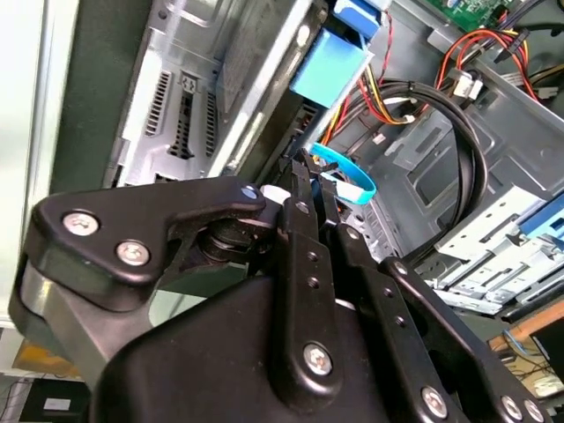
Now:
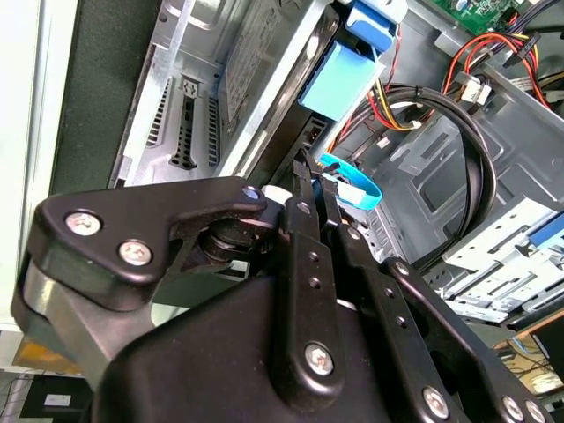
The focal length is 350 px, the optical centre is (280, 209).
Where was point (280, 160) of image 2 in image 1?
[274, 146]
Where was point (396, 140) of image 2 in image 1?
[391, 137]
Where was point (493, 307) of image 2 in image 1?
[487, 299]
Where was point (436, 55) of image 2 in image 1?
[429, 51]
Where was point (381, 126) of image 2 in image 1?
[376, 122]
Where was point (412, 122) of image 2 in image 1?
[406, 117]
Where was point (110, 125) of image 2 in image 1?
[110, 107]
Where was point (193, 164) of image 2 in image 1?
[191, 154]
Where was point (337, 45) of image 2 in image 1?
[325, 32]
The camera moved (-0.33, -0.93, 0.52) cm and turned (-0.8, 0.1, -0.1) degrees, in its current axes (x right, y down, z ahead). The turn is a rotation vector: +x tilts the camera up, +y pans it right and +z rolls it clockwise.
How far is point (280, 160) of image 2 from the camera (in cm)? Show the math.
Same point in image 1: (274, 146)
Lens distortion: small
Corrected for the turn = (274, 146) rotated by (0.8, -0.1, 0.1) degrees = (273, 141)
Disparity in y = 141 - 160 = -19 px
Pixels from centre = 141 - 209 = -68 px
Depth = (focal length * move down - pixels from centre * move ahead) / disparity = (350 * (-0.93) - (-68) * 0.52) / (-19) = (-325.5 - (-35.36)) / (-19) = -290.14 / (-19) = 15.3 cm
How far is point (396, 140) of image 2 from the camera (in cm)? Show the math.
Same point in image 1: (391, 137)
Lens distortion: small
Corrected for the turn = (391, 137) rotated by (0.8, -0.1, 0.1) degrees = (391, 132)
Disparity in y = 132 - 140 = -8 px, too small to triangulate
Estimated depth ≈ 33.7 cm
